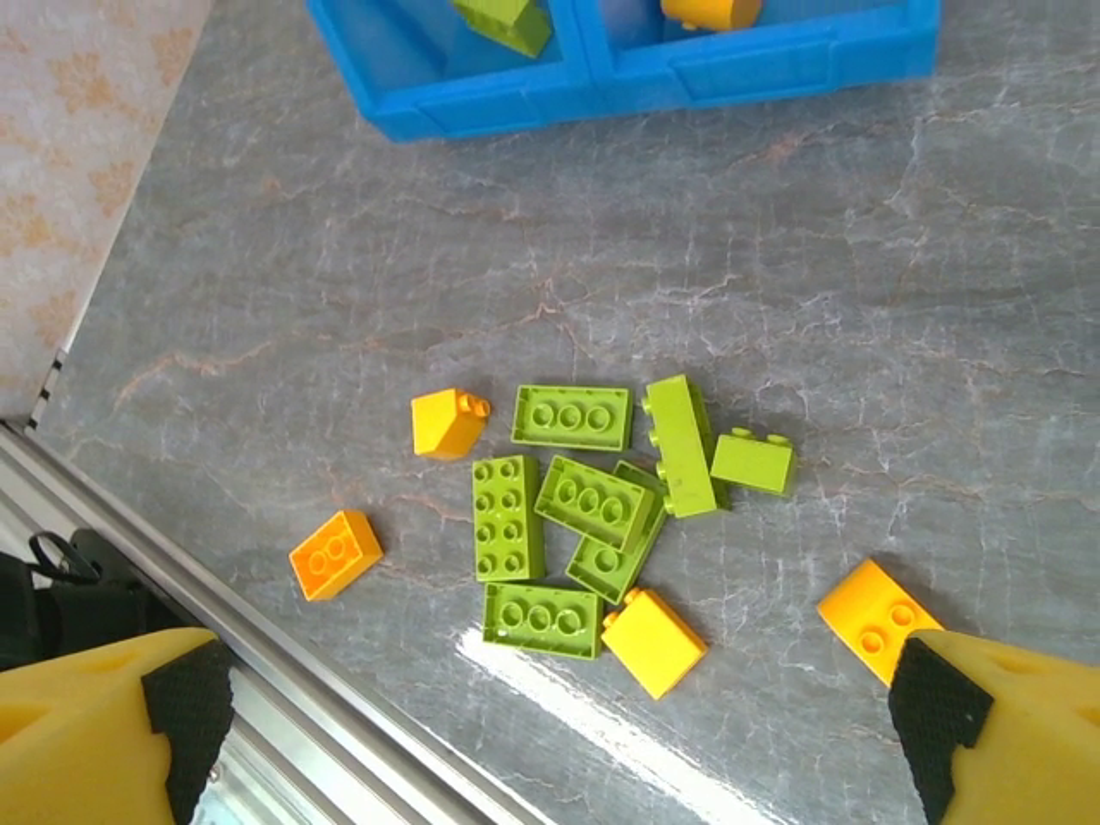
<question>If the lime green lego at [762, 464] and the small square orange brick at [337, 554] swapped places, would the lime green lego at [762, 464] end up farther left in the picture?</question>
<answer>yes</answer>
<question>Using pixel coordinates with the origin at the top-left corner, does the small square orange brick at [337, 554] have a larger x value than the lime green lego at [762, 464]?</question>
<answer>no</answer>
